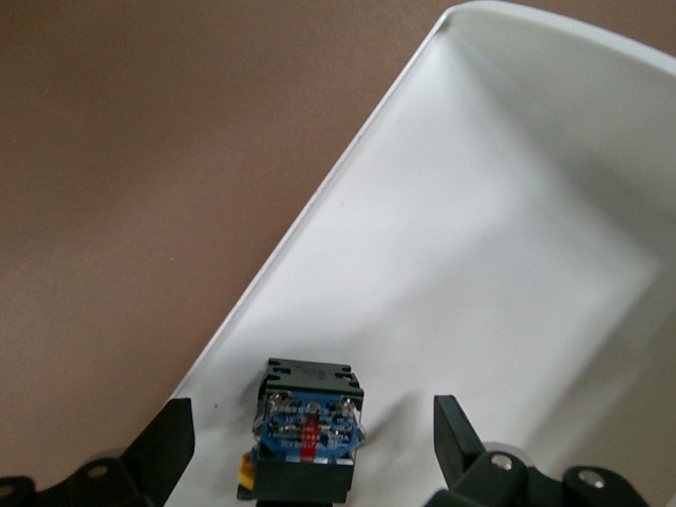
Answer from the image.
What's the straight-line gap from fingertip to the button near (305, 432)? Approx. 0.033 metres.
